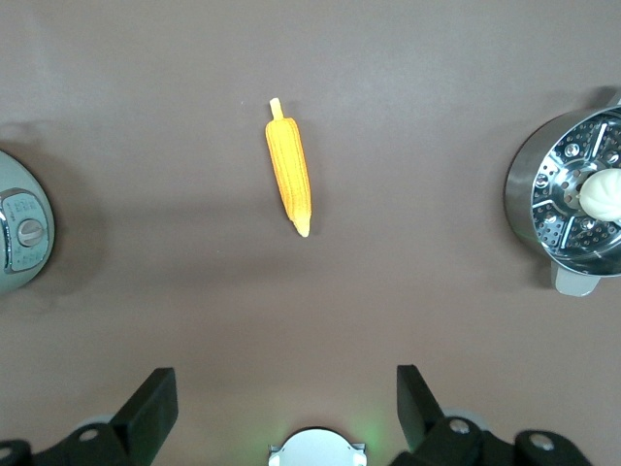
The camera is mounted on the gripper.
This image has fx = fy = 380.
- What's the depth to point (x=103, y=208)? Tell me briefly.
- Maybe 60.7 cm.
- Report the depth value at point (x=467, y=149). Tell me briefly.
- 56.0 cm from the camera.
- Quick one: depth of point (x=436, y=365)? Tell me briefly.
- Point (x=436, y=365) sits about 64.6 cm away.
- Of the two, point (x=120, y=16) and point (x=70, y=449), which one is farther back? Tell me briefly.
- Point (x=120, y=16) sits farther back.
